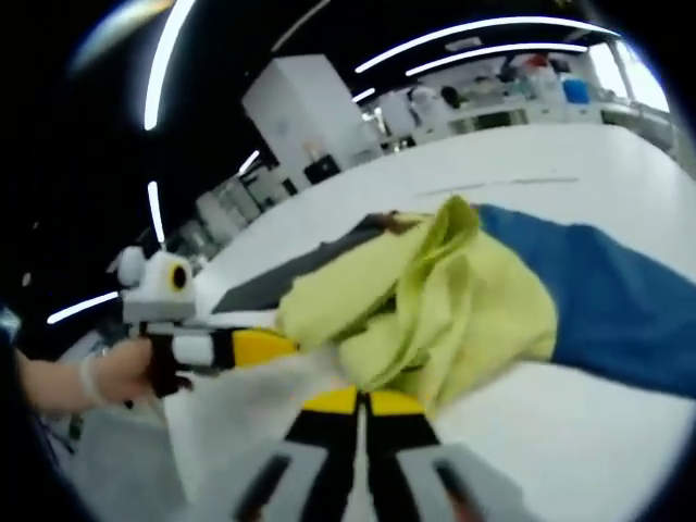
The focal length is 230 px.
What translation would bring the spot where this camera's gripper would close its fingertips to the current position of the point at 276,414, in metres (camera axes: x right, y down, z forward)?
(-0.082, 0.061, 0.036)

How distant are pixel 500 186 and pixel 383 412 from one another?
1.121 ft

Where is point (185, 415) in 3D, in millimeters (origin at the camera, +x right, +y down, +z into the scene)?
(-246, 193, 211)

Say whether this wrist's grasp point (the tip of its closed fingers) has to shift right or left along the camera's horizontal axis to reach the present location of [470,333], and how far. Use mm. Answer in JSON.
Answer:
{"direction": "right", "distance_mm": 57}

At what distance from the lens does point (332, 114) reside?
232.3 cm

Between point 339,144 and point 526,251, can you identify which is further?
point 339,144

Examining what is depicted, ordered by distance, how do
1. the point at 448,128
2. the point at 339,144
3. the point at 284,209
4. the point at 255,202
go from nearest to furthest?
1. the point at 284,209
2. the point at 448,128
3. the point at 339,144
4. the point at 255,202

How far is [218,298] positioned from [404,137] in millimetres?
2351

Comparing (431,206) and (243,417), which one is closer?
(243,417)

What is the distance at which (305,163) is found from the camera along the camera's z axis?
268.2 cm

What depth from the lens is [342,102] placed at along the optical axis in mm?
2418

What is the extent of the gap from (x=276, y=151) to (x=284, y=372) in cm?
335.7

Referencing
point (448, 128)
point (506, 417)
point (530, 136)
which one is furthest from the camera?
point (448, 128)

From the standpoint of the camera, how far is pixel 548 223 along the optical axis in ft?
0.546

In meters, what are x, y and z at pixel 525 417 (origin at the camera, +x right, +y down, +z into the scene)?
(0.090, 0.074, 0.081)

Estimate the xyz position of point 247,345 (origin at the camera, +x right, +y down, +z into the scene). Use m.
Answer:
(-0.080, 0.047, 0.147)

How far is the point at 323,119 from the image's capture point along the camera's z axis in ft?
7.348

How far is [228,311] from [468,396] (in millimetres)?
440

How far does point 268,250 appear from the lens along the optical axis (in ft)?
2.010

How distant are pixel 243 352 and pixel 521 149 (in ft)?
1.982

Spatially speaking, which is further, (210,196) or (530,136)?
(210,196)

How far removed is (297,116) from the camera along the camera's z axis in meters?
2.209

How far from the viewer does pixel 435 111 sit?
5.584 ft

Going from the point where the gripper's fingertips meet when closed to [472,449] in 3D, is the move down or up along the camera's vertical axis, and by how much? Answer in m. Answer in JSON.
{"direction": "down", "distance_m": 0.035}

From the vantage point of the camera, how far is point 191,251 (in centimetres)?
456.7

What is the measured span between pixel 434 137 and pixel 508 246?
220.2 centimetres

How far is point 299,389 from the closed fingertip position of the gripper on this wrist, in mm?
89
